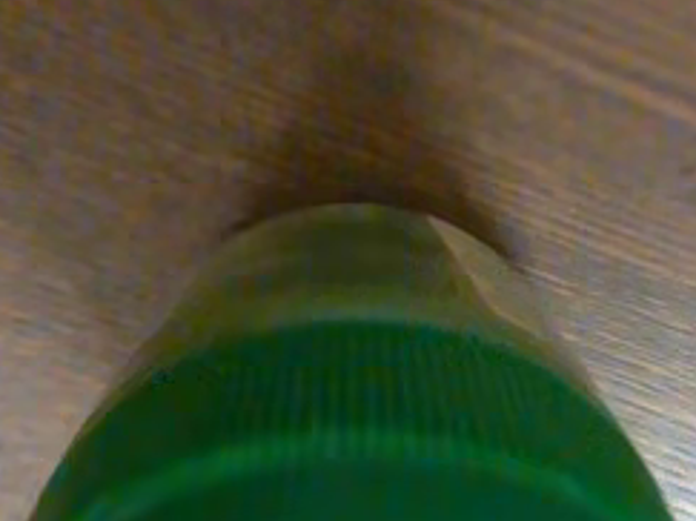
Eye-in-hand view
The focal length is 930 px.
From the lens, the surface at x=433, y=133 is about 0.142 metres away.
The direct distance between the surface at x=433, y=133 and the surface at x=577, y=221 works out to 0.027 metres.
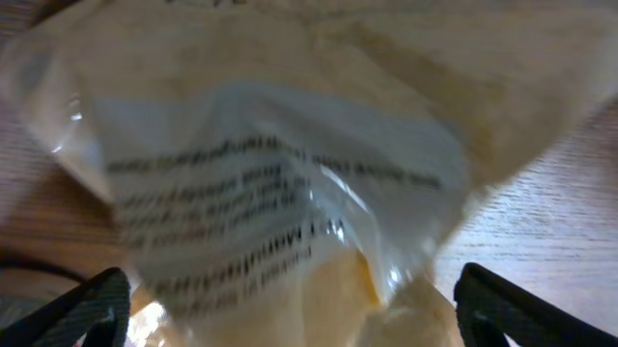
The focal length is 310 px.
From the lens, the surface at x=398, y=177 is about 0.110 metres away.
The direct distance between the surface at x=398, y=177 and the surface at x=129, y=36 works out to 0.091 metres.
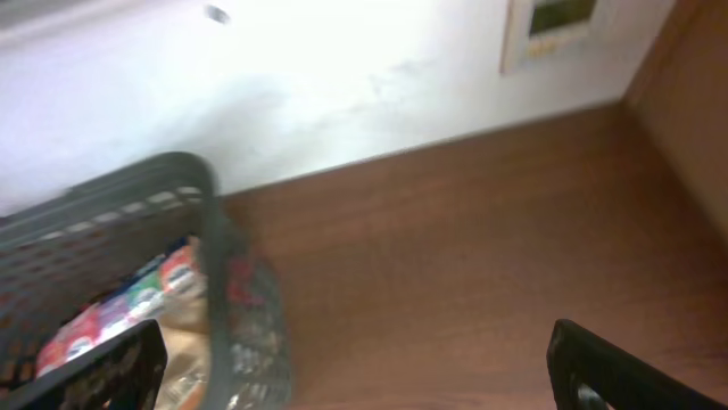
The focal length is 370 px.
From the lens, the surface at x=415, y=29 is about 0.466 metres away.
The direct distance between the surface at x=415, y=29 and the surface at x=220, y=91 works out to 0.275 metres.
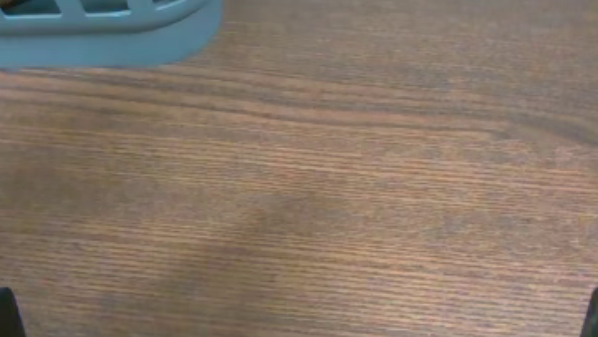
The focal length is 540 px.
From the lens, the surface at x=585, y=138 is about 0.261 metres away.
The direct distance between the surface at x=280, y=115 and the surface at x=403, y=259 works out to 0.093 metres.
